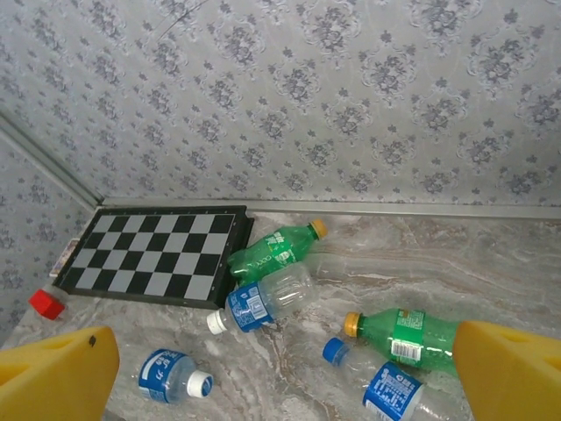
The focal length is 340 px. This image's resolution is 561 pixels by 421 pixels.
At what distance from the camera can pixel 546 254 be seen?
17.66 inches

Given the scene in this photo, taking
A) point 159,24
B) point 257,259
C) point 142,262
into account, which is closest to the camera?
point 159,24

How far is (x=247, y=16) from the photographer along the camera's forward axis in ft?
1.29

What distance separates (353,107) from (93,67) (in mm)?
397

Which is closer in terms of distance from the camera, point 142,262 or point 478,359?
point 478,359

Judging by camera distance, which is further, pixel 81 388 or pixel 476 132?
pixel 476 132

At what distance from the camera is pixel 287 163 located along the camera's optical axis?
58.2 centimetres

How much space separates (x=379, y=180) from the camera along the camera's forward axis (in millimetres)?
556

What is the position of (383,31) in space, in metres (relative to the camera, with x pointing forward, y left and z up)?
(0.369, -0.110, 0.195)

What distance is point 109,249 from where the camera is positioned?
0.65m

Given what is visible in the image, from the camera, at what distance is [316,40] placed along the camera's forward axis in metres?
0.40

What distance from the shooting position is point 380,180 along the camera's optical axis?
1.822ft

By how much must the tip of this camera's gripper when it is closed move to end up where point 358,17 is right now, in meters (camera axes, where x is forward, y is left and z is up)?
(0.270, -0.081, 0.243)

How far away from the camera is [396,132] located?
0.47 meters

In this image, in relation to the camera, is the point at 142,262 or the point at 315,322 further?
the point at 142,262

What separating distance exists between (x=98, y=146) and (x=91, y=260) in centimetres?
22.7

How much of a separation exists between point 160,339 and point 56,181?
480mm

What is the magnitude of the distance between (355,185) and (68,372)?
1.780 feet

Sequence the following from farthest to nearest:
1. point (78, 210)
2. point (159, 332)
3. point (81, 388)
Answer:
point (78, 210)
point (159, 332)
point (81, 388)

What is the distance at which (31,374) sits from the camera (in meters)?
0.07

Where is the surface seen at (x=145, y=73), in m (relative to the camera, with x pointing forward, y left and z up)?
(0.501, 0.200, 0.203)

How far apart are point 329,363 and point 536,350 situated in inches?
16.33

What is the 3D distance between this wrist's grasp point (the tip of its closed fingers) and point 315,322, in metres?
0.42

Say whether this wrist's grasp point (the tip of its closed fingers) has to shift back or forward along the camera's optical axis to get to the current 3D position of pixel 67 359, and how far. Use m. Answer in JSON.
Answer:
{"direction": "back", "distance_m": 0.019}

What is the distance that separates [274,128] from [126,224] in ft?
1.21

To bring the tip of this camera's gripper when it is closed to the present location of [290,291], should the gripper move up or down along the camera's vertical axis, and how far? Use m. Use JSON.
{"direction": "down", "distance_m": 0.074}

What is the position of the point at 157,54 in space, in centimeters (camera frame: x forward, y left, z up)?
(47.0, 17.2, 21.6)
